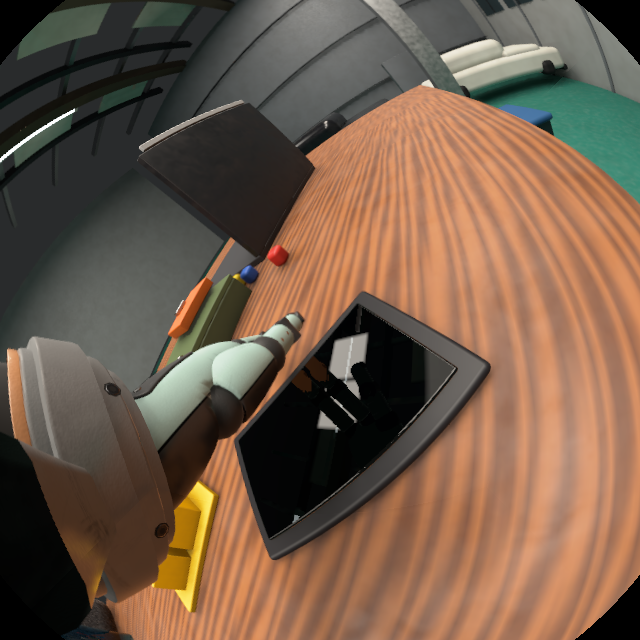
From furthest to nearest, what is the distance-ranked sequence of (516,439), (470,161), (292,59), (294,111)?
(294,111) > (292,59) > (470,161) > (516,439)

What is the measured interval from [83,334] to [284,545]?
24.449 ft

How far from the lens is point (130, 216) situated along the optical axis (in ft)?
18.976

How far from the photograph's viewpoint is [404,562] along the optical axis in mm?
72

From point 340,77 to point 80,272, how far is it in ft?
26.464

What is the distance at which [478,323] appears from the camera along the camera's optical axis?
0.120 meters

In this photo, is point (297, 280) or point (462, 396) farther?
point (297, 280)

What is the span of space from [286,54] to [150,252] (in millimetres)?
6637

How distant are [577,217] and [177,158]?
0.541 metres

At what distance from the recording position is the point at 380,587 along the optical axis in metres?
0.067

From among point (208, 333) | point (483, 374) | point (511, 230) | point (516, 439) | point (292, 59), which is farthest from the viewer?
point (292, 59)

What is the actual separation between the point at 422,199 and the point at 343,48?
5956mm

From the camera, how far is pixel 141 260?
5.987 meters

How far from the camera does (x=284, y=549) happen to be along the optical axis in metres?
0.105

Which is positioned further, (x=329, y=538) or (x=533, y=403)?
(x=329, y=538)

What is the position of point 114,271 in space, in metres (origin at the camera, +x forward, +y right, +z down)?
(5.271, -5.913, -1.395)

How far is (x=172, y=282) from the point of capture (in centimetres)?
670.7

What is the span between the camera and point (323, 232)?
33.2 cm

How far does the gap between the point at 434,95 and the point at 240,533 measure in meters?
0.953

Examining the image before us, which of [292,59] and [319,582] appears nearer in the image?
[319,582]

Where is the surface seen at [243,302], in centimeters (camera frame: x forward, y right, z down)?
(37.8, -12.1, -2.8)

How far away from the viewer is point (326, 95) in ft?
12.485

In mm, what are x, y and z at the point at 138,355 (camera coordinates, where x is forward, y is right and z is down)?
(5464, -4995, 977)
